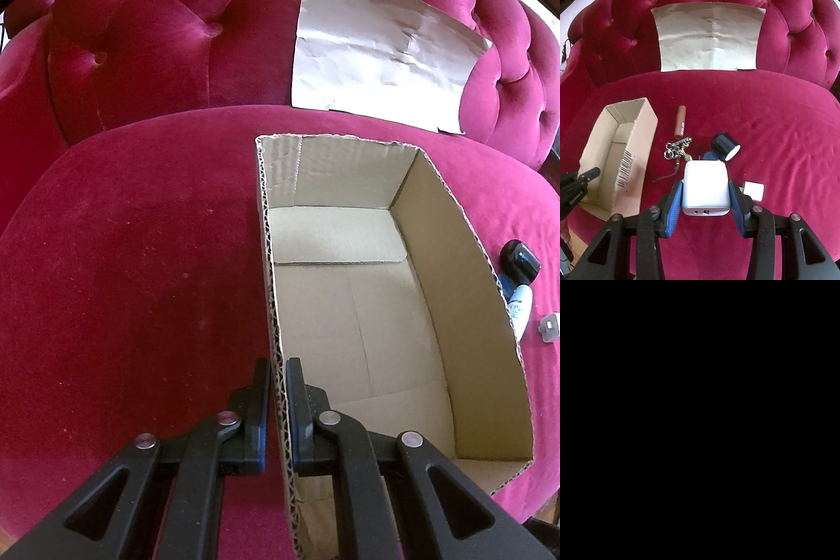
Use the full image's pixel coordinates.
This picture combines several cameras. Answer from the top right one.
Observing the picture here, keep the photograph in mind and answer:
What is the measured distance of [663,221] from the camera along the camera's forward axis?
0.211 ft

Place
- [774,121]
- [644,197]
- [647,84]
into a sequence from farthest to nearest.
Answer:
[647,84] → [774,121] → [644,197]

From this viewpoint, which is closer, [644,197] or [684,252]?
[684,252]

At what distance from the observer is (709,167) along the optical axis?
4.82 inches

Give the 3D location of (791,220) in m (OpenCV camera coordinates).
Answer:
(0.055, 0.047, 0.054)

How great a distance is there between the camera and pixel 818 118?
0.242m

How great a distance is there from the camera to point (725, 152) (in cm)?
19.6

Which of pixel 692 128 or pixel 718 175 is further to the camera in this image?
pixel 692 128

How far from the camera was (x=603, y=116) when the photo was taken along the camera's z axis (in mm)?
226

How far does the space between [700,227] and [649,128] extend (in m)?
0.190

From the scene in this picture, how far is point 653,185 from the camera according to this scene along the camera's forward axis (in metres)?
0.210

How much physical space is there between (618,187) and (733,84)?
0.329 m

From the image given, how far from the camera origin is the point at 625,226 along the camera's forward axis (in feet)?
0.195

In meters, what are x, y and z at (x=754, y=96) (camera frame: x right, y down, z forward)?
(0.129, -0.108, 0.288)

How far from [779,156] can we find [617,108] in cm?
34.0

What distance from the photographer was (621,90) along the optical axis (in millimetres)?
373

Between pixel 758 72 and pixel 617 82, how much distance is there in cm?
51.4
